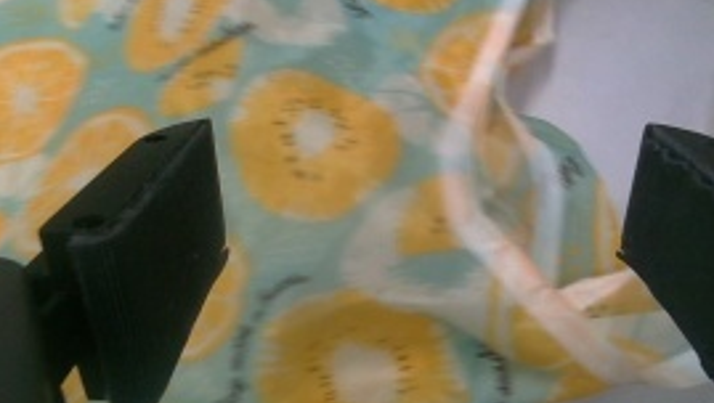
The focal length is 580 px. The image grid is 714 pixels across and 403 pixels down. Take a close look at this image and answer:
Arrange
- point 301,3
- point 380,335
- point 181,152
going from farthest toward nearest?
point 301,3, point 380,335, point 181,152

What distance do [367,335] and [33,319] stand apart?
83 mm

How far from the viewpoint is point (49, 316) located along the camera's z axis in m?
0.074

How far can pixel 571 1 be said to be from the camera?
0.741 ft

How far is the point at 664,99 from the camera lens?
206mm

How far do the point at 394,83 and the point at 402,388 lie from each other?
3.52 inches

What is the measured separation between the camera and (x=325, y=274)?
5.43 inches

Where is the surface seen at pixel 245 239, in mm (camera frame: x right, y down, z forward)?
(-27, 10, 144)

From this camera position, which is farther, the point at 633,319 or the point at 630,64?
the point at 630,64

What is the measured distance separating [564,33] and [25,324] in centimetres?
20.9

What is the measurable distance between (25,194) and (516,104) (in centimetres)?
16.3

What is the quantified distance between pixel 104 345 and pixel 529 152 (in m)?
0.131

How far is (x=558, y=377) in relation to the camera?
14.2 cm

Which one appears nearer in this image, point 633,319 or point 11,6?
point 633,319

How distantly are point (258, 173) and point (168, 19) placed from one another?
2.82 inches

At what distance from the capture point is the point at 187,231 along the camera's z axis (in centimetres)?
9.6

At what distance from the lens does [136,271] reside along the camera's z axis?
0.261ft

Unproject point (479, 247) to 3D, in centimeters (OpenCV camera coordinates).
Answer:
(3.0, 1.1, 13.7)

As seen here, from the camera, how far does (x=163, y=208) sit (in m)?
0.088

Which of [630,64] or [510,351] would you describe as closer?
[510,351]

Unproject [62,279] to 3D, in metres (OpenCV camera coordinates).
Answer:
(-0.038, 0.010, 0.076)

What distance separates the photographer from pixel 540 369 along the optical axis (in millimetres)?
142

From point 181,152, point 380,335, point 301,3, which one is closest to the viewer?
point 181,152
